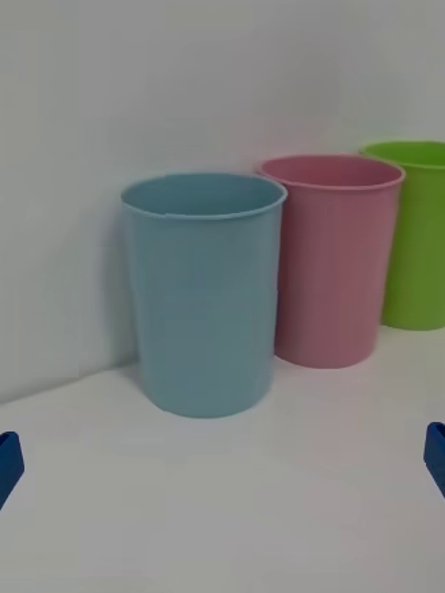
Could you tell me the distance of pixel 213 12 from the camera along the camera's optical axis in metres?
0.555

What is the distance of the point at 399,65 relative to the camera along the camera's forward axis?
70.7 centimetres

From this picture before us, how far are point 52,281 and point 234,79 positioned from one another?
0.301 m

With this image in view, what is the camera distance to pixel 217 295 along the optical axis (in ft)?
1.639

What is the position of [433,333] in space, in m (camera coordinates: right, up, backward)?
(0.283, -0.049, -0.710)

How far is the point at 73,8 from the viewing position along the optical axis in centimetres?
49.0

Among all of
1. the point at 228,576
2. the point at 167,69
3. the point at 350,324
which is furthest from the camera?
the point at 350,324

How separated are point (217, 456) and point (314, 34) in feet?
1.607

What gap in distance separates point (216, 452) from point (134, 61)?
0.396m

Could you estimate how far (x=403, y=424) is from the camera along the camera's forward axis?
1.785ft

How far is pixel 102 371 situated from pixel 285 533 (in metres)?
0.309

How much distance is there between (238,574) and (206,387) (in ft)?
0.624

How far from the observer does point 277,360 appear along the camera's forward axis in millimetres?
656

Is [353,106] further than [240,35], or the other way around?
[353,106]

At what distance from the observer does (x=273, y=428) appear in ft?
1.790

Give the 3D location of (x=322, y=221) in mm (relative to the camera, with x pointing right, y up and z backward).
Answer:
(104, 78, -556)

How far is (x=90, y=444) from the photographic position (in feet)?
1.734

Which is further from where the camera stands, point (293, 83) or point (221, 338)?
point (293, 83)

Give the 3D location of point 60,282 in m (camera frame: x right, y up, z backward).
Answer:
(-0.176, 0.015, -0.580)

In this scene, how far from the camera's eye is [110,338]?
636 mm

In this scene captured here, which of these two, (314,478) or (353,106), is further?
(353,106)

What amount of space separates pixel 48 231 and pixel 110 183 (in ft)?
0.269

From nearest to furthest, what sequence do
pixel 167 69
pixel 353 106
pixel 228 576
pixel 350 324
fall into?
pixel 228 576 → pixel 167 69 → pixel 350 324 → pixel 353 106
